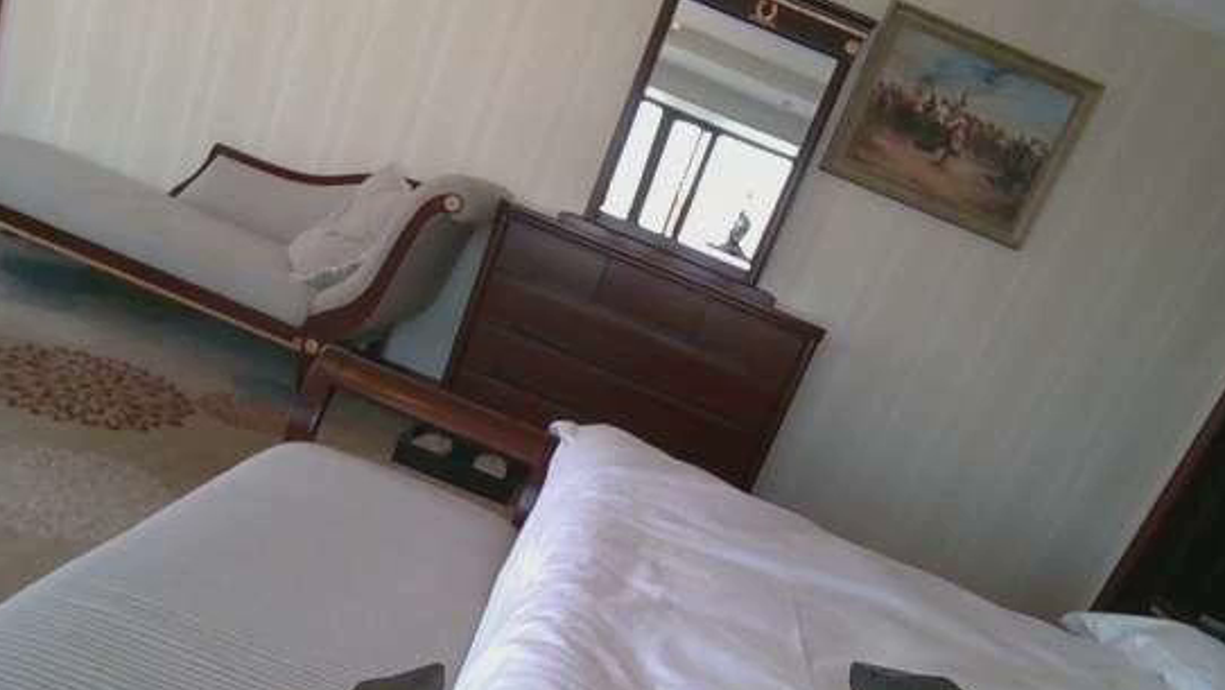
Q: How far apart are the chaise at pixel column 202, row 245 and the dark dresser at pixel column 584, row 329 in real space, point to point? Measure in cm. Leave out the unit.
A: 127
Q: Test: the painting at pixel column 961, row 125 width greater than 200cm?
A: No.
